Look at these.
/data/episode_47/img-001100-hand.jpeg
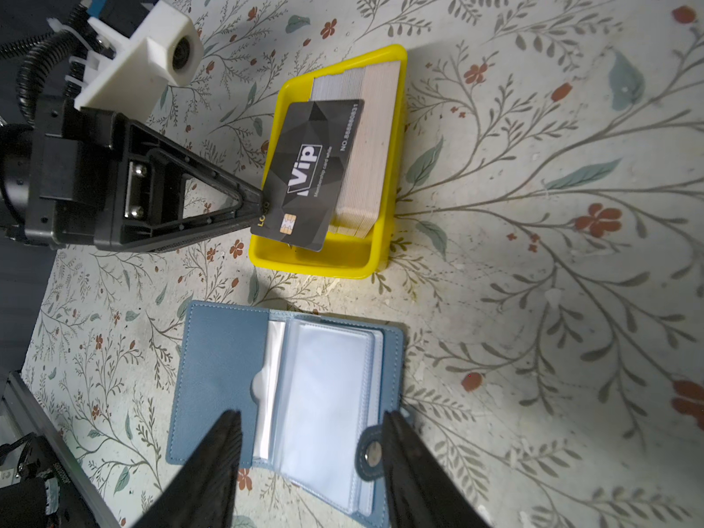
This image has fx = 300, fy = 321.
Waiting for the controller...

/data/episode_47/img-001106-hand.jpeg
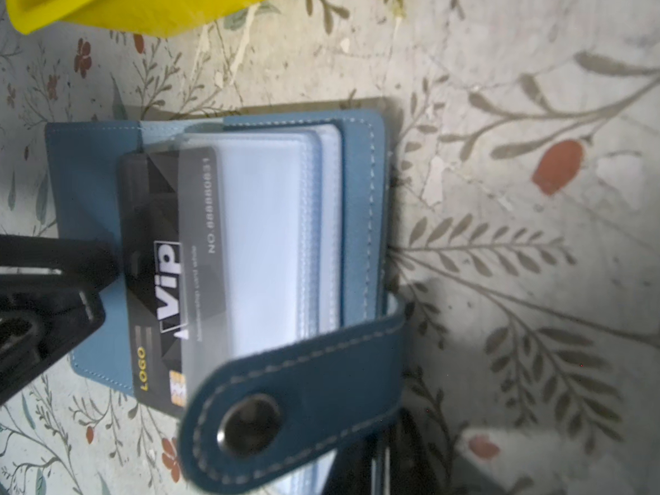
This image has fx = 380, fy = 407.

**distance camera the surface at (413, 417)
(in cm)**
Roughly 9.6 centimetres from the viewpoint.

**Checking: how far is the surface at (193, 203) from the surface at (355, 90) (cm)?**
About 5.6 centimetres apart.

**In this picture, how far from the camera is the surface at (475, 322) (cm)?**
The depth is 8.3 centimetres.

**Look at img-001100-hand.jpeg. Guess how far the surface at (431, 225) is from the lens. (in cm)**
The camera is 18.8 centimetres from the surface at (431, 225).

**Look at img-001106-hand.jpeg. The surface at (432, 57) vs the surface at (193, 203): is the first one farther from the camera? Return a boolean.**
false

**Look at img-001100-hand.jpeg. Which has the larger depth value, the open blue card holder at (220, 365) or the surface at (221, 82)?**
My answer is the surface at (221, 82).

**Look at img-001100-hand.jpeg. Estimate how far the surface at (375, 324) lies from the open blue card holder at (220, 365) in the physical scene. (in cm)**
My estimate is 10.6 centimetres.

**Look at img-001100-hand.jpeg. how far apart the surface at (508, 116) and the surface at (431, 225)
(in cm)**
I get 7.0 centimetres.

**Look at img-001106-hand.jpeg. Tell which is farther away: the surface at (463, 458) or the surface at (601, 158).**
The surface at (463, 458) is further away.

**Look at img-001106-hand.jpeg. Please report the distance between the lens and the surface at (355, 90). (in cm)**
The surface at (355, 90) sits about 9.6 centimetres away.

